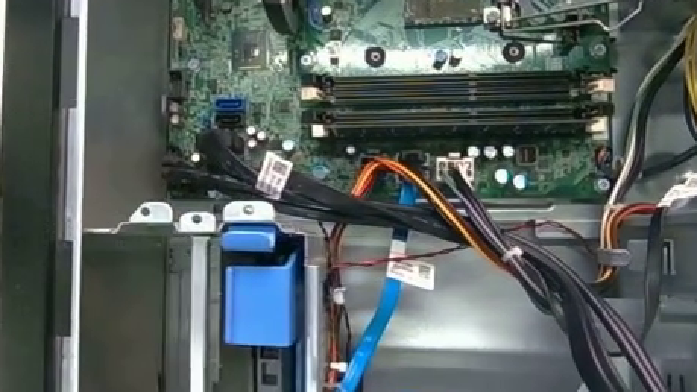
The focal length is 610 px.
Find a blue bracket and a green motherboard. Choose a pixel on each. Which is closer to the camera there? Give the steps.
Blue bracket: at (261, 257), depth ≈ 20.6 cm
Green motherboard: at (400, 61), depth ≈ 33.8 cm
Comparison: 20.6 < 33.8
Closer: blue bracket
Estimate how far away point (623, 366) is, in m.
0.24
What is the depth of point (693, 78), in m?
0.29
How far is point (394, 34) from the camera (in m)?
0.34
